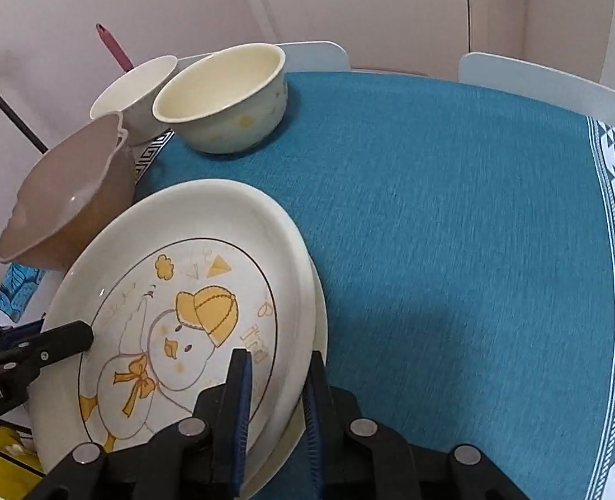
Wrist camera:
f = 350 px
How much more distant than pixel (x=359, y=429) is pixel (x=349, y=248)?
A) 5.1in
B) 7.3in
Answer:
A
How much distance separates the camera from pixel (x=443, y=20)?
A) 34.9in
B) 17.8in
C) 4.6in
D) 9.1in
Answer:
A
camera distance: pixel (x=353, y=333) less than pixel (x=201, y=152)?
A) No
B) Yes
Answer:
B
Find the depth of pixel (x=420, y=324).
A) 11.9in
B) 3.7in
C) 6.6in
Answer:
C
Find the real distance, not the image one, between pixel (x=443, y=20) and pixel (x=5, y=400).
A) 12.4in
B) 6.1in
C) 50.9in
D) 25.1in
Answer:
C
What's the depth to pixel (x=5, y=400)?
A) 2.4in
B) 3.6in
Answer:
B
